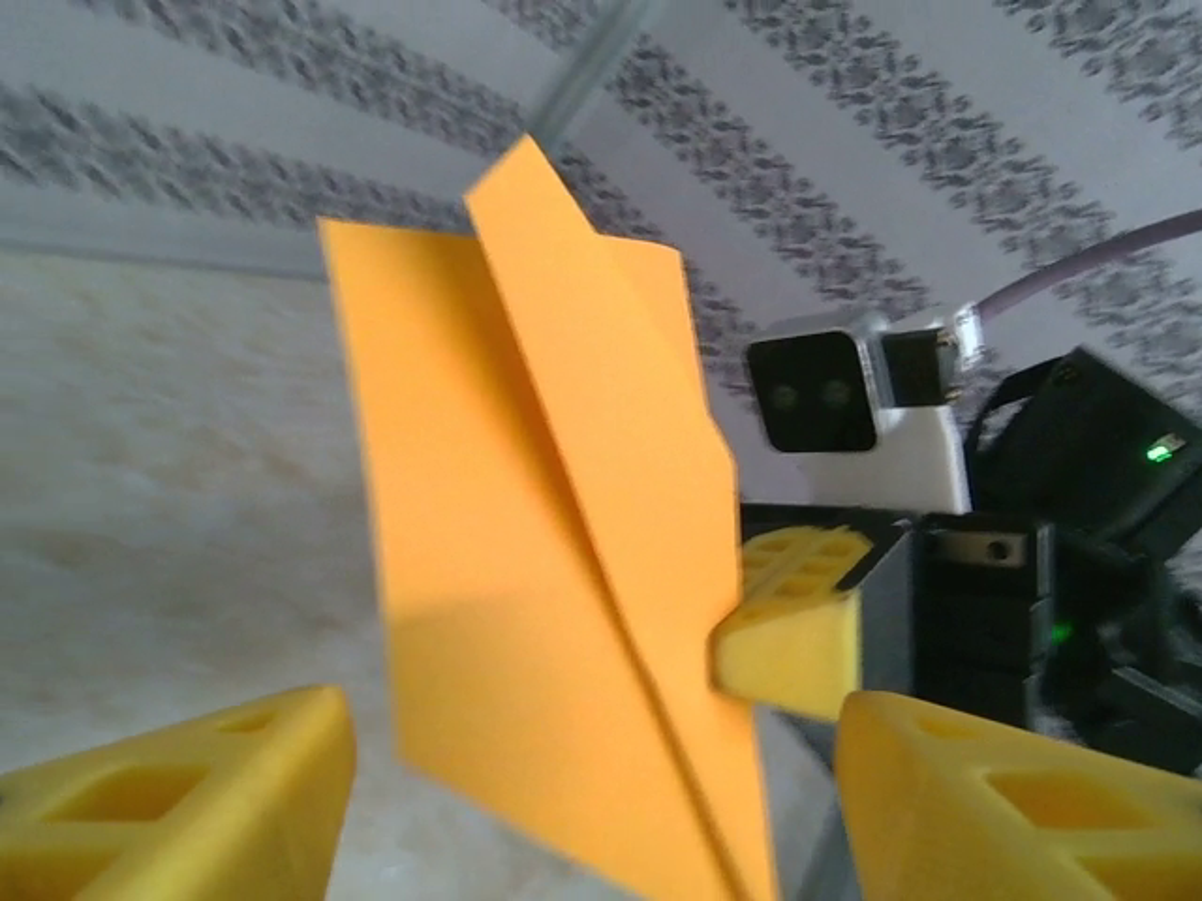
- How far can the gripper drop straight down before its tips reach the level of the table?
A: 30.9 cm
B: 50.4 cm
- A
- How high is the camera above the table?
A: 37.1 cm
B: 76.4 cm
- A
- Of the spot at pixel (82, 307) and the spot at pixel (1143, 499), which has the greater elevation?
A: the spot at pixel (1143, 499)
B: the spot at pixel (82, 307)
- A
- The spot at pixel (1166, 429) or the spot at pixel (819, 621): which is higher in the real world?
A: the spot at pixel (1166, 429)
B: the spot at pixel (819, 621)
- A
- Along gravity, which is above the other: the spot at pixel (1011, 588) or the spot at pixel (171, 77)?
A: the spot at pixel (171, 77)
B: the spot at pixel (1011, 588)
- B
